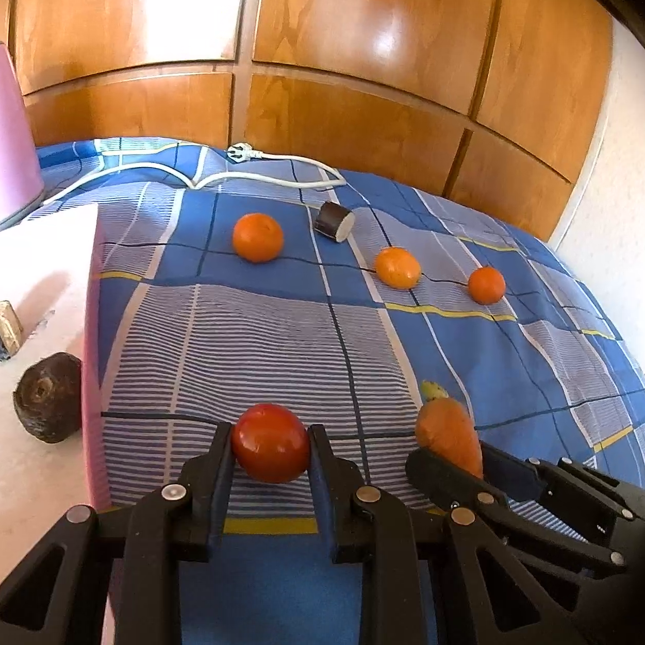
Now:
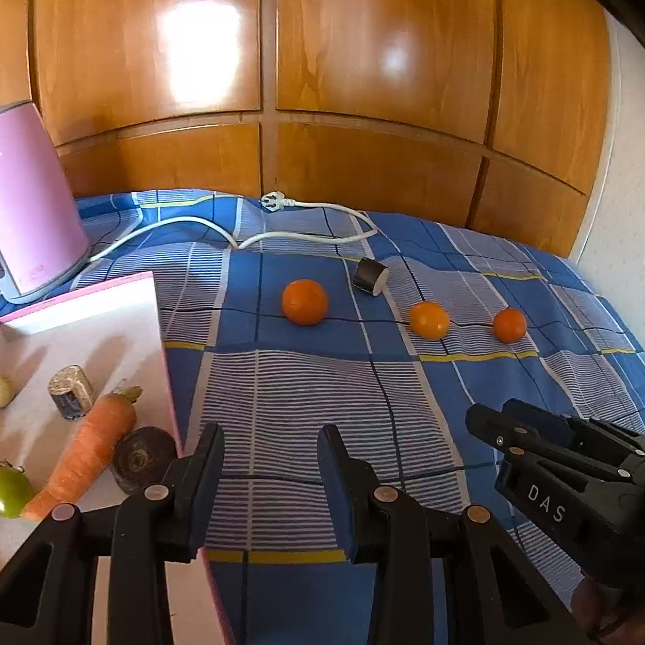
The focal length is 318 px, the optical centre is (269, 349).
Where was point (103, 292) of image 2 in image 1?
[44, 222]
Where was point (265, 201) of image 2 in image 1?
[231, 152]
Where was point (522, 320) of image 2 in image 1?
[501, 280]
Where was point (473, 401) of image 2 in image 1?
[444, 356]
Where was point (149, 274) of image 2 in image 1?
[94, 205]
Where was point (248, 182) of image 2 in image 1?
[215, 133]
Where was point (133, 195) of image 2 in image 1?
[96, 142]
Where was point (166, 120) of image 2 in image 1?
[137, 68]
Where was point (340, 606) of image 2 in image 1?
[277, 593]
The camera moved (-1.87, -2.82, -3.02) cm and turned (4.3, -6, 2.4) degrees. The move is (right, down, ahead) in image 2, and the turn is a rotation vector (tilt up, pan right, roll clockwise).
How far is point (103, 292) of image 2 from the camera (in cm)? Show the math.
Same point in image 1: (44, 222)
Lens distortion: too large to triangulate
Depth: about 26.5 cm
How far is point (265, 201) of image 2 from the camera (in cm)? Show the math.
Same point in image 1: (231, 152)
Lens distortion: too large to triangulate
Depth: about 46.5 cm
